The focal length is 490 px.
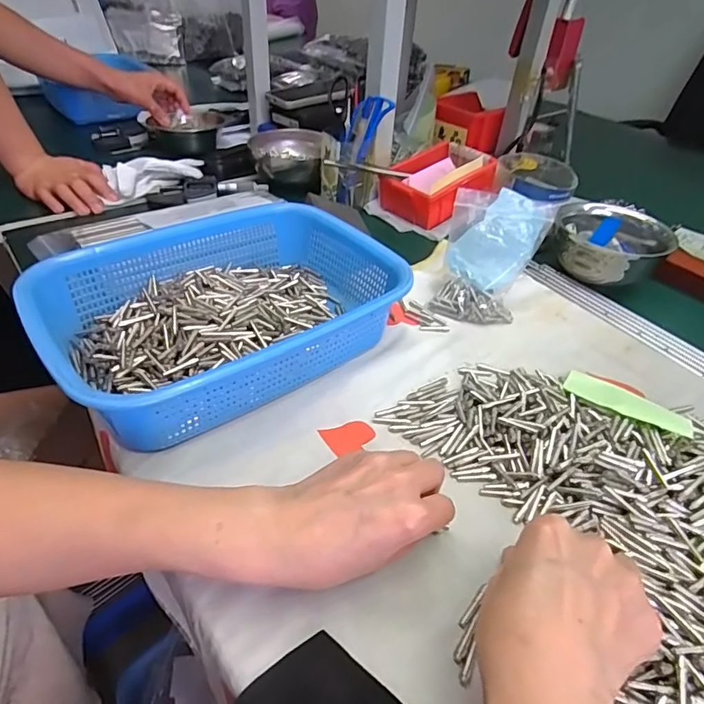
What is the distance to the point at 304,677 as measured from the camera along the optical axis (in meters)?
0.25

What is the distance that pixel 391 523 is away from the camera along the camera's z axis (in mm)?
253

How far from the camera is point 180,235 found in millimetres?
467

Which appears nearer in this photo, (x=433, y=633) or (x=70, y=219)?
(x=433, y=633)

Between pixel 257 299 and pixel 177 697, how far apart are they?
0.73m

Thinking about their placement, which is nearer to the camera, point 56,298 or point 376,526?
point 376,526

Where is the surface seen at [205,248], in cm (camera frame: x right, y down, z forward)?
(-14.7, -10.4, 49.3)

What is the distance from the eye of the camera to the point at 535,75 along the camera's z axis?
76.5 centimetres

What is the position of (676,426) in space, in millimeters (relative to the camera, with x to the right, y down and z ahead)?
(242, 56, 367)

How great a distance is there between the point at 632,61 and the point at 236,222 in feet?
6.23

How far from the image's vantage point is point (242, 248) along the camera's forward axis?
512 millimetres

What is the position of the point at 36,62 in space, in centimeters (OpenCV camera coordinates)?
(-47.4, -43.4, 73.7)

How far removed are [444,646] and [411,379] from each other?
210 mm

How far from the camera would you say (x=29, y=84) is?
1.03 meters

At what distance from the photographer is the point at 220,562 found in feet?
0.80

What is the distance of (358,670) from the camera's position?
0.25 m

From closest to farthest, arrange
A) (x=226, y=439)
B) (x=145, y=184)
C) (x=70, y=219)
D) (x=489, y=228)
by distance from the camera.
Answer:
(x=226, y=439) < (x=489, y=228) < (x=70, y=219) < (x=145, y=184)

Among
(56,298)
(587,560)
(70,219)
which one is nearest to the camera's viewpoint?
(587,560)

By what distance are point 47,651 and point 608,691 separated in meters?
0.68

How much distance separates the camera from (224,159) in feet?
2.46

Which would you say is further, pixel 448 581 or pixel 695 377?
pixel 695 377

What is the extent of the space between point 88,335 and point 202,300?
3.96 inches

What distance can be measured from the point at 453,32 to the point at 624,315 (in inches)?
35.46
